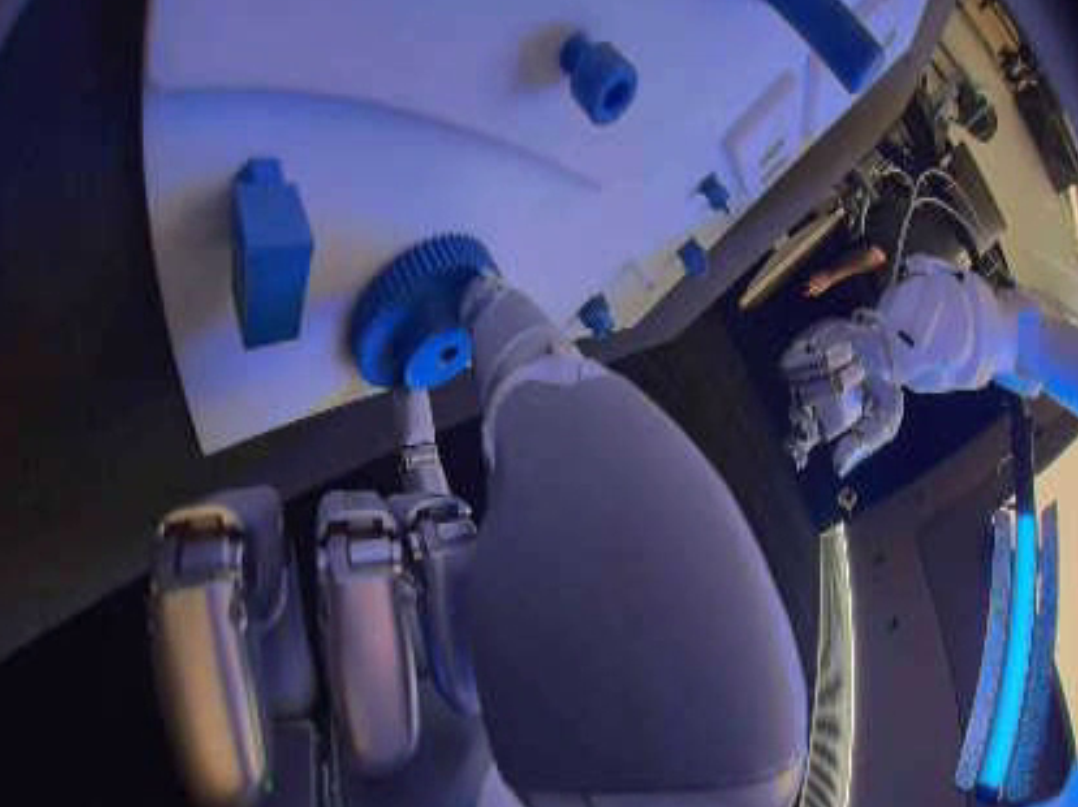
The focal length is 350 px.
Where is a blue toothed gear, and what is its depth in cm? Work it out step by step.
Location: (407, 329)
Endpoints: (363, 293), (459, 320)
Apparent size = sqrt((459 - 363)**2 + (320 - 293)**2) = 100 px
True size ~ 3.2 cm
Distance from the camera = focal length * true size / apparent size = 350 * 3.2 / 100 = 11.2 cm
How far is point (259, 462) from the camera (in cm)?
15.0
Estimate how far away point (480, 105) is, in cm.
6.1
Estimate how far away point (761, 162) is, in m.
0.164
